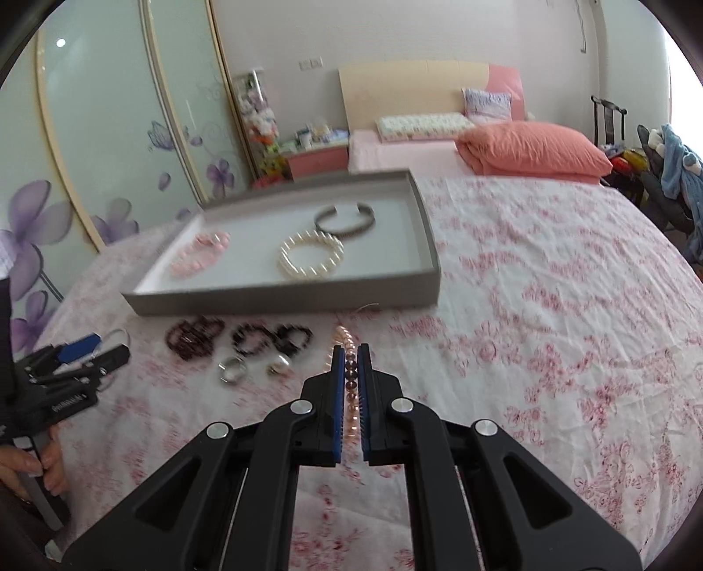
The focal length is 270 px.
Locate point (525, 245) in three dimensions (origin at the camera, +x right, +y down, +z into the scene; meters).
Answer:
(0.173, -0.039, 0.228)

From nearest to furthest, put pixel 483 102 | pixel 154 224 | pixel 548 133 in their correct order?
pixel 548 133 → pixel 154 224 → pixel 483 102

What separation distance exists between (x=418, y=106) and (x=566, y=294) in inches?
80.75

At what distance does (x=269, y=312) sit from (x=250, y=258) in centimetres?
9.8

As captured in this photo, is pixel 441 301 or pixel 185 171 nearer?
pixel 441 301

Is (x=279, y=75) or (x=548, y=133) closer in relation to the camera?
(x=548, y=133)

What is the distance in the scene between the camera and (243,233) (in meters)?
0.327

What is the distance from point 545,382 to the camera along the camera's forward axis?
0.131m

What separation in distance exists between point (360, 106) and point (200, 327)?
2.044 meters

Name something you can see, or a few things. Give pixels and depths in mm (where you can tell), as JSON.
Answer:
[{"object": "pink pearl bracelet", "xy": [349, 378]}, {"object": "grey tray", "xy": [286, 299], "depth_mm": 197}]

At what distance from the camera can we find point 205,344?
0.647 ft

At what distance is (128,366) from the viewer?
191 mm

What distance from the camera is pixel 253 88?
1511 mm

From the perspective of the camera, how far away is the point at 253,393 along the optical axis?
0.537 feet

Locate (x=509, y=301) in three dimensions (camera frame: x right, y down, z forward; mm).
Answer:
(122, 12, 184)

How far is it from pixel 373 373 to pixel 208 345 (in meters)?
0.162

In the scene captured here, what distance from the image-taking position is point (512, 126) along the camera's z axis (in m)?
0.901

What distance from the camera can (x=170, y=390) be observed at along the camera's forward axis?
17.0cm
